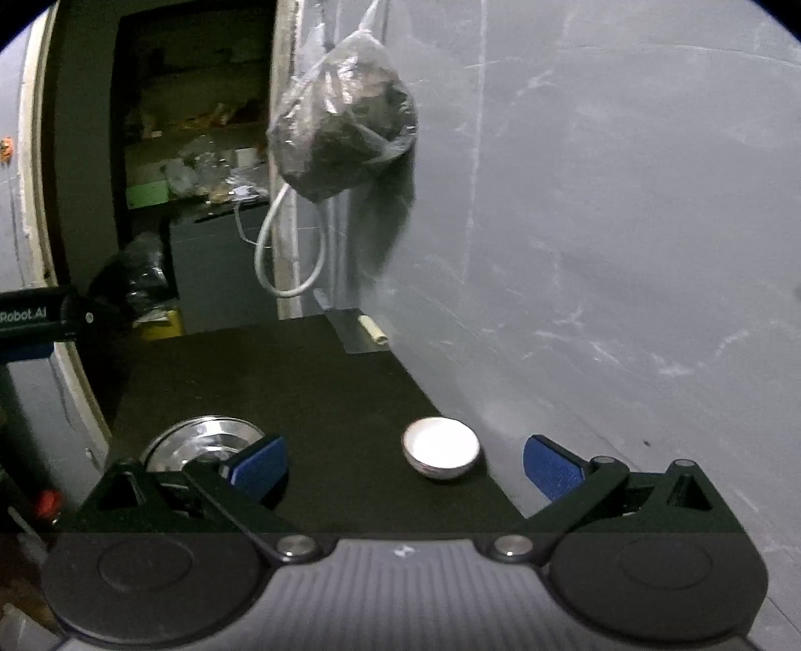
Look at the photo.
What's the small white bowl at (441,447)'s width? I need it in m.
About 0.089 m, judging by the image.
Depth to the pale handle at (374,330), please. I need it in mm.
About 672 mm from the camera.
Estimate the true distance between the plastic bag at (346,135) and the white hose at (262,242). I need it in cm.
Straight line: 41.5 cm.
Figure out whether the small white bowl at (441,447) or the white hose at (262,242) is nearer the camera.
The closer one is the small white bowl.
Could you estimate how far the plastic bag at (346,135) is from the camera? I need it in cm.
41.9 cm or so.
